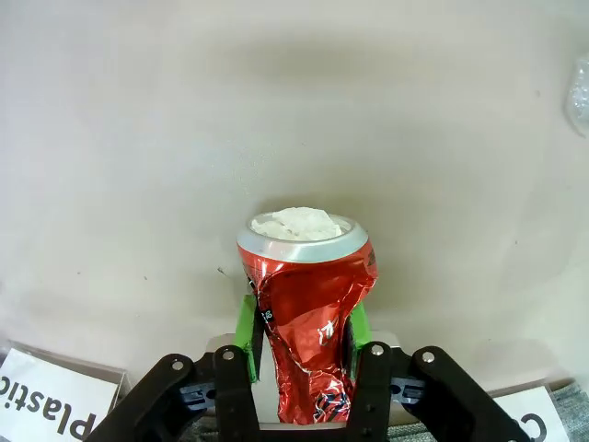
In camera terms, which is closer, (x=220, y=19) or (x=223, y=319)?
(x=220, y=19)

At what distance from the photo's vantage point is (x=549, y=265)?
16.9 centimetres

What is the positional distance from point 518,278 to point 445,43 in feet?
0.465

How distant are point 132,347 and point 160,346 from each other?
2.1cm

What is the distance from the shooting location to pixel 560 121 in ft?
0.460

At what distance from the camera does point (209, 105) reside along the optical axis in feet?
0.461

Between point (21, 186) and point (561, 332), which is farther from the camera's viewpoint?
point (561, 332)

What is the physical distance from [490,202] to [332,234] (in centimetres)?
9.4

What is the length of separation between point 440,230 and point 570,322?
0.511 ft

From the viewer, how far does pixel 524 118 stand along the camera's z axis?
141 mm

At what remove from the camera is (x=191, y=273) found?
0.547ft

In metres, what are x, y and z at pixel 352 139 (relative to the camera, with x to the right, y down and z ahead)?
(0.026, -0.040, 0.146)

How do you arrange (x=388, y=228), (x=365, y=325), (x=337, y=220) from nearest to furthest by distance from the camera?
(x=365, y=325) → (x=337, y=220) → (x=388, y=228)

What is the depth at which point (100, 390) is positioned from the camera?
0.179 m

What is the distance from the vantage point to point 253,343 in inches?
4.40

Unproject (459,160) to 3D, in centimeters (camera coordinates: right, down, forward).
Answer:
(8.2, -3.3, 14.9)

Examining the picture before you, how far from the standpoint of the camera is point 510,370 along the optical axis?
19.6 centimetres

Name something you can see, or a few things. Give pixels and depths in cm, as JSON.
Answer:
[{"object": "crushed shiny red drink can", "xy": [308, 305], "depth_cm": 12.2}]
